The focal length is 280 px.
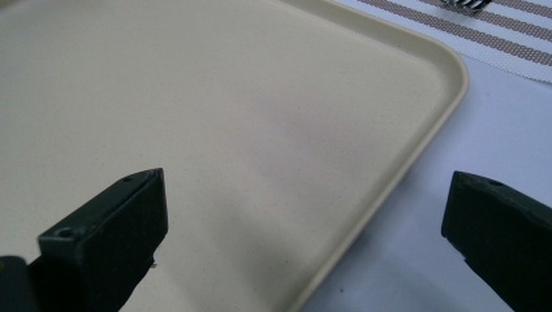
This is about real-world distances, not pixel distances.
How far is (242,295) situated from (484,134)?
144 mm

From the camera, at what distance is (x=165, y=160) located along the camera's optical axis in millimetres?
158

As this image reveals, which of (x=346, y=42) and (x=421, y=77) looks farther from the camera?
(x=346, y=42)

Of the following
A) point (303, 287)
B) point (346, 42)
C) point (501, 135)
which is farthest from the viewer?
point (346, 42)

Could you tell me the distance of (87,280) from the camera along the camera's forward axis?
53 millimetres

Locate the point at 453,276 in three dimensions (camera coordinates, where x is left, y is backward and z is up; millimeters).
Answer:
(-74, -116, -50)

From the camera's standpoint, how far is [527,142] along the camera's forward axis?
14.1 cm

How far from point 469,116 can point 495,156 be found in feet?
0.09

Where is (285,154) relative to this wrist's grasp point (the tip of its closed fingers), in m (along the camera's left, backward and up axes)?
(0.003, -0.038, 0.007)

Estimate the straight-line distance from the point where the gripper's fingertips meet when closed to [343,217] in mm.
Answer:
36

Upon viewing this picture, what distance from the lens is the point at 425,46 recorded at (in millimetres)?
167

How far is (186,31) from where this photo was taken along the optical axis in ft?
0.71

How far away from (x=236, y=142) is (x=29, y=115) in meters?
0.15

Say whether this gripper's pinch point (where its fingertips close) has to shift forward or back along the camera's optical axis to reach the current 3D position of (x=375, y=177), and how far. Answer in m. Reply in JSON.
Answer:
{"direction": "forward", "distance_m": 0.026}

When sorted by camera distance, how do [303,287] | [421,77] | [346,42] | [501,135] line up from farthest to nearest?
1. [346,42]
2. [421,77]
3. [501,135]
4. [303,287]

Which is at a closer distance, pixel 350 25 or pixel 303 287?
pixel 303 287

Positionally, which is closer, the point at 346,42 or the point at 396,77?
the point at 396,77

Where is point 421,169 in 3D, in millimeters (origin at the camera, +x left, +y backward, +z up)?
(-73, -141, -7)

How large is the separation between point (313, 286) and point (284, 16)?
0.606ft

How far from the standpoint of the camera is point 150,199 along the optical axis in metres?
0.07

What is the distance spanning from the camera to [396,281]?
0.387 ft

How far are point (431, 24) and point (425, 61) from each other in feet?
0.15

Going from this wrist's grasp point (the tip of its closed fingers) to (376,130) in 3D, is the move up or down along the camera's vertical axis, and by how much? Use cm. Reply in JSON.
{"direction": "up", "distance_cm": 2.0}

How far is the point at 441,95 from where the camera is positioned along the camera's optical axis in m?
0.16

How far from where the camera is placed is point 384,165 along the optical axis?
0.14 meters

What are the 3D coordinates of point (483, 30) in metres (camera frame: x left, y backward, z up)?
(-0.136, -0.184, 0.082)

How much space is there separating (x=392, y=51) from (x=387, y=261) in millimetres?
128
